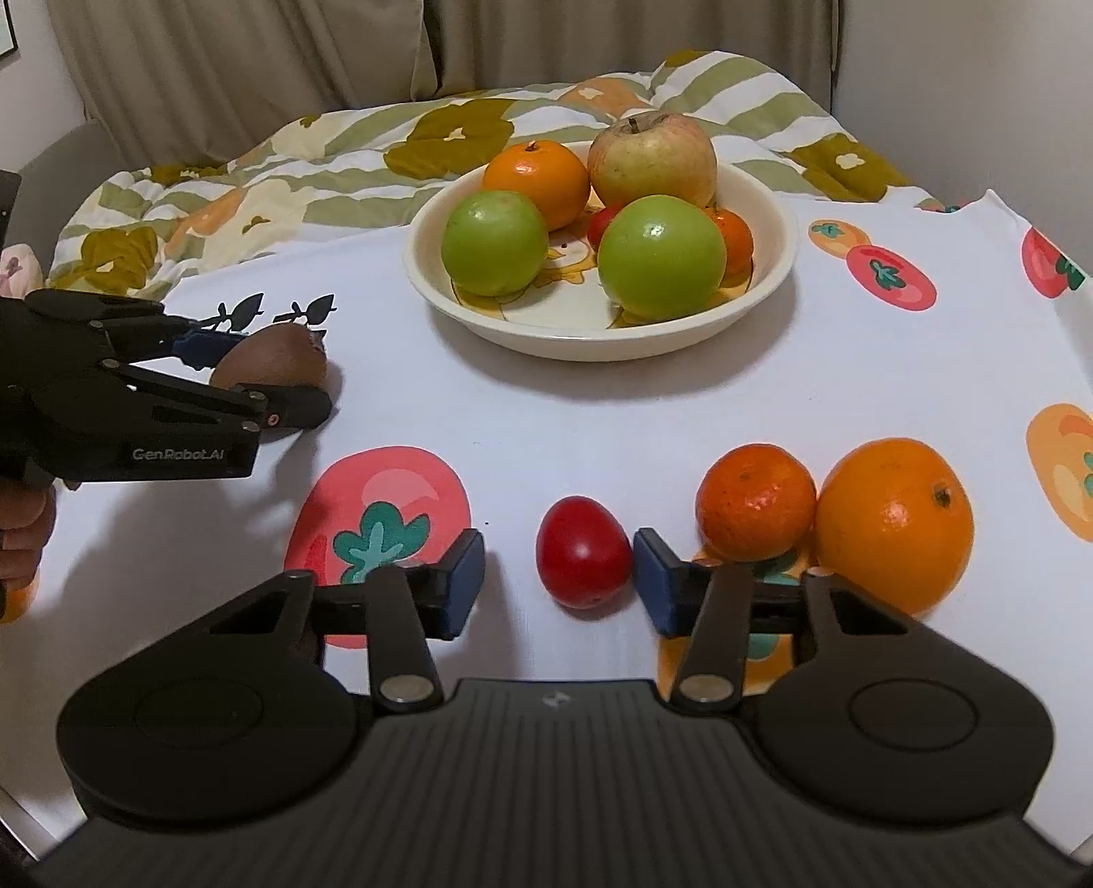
How broad is the small red fruit @ (582, 550)? Reply in plain English.
I'd estimate 32mm.
Please tell me the depth of the cloth @ (328, 177) as seen from the camera. Reply in plain English.
Depth: 802mm.
If you stretched a string from the apple @ (662, 251) straight to the cloth @ (328, 177), how long would it be? Reply in plain English.
It comes to 856mm.
